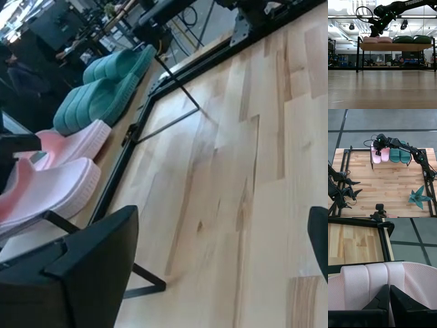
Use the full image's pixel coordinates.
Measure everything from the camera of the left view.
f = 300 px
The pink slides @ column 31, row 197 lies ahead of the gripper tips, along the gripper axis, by 21.2 cm.
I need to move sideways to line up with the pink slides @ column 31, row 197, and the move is 20.5 cm left.
